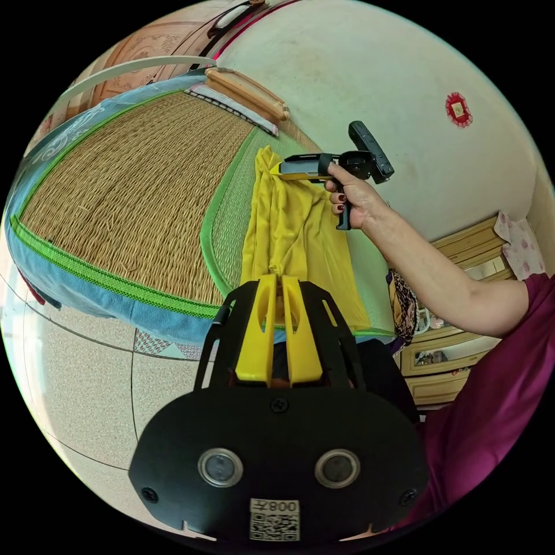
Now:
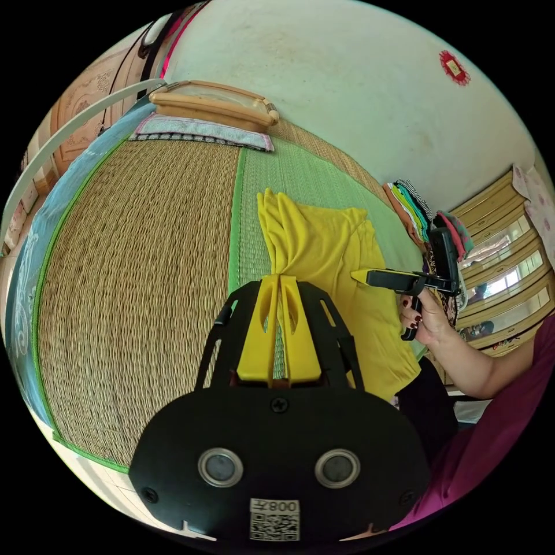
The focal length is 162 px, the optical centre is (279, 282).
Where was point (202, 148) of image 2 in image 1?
[228, 116]
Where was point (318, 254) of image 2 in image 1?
[288, 192]
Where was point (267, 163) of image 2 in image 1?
[269, 141]
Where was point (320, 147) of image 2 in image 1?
[315, 152]
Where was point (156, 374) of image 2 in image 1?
[154, 189]
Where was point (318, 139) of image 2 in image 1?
[316, 147]
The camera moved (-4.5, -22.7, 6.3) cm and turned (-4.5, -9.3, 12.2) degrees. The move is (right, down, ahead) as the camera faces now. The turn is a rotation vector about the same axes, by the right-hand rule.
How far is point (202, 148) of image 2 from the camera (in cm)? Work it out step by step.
Match in image 1: (228, 116)
Lens distortion: too large to triangulate
Estimated depth ≈ 29.5 cm
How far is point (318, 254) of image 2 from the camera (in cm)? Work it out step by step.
Match in image 1: (288, 192)
Lens distortion: too large to triangulate
Estimated depth ≈ 31.4 cm
